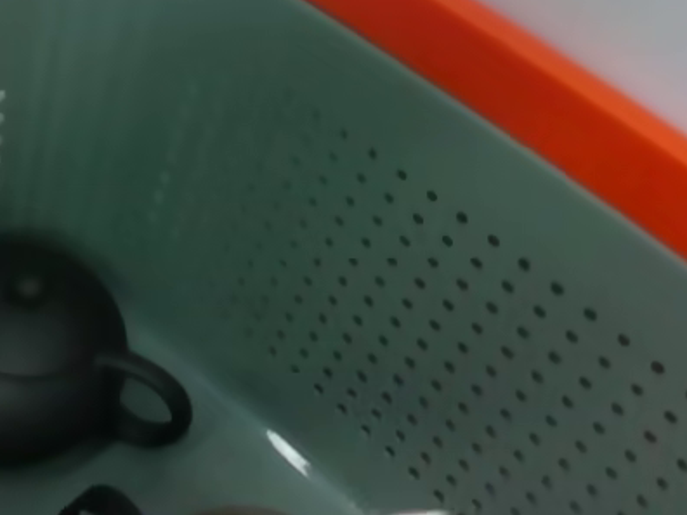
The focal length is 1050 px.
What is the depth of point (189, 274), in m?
0.383
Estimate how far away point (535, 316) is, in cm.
29.0
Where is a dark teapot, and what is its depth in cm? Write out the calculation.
Location: (9, 363)
Edges: (31, 240), (42, 456)
Apparent span = √((42 - 31)² + (456 - 240)²) = 216 px
Real span ≈ 7.4 cm
Distance = focal length × real span / apparent span = 1050 × 7.4 / 216 = 36.0 cm
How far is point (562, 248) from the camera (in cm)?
27.5
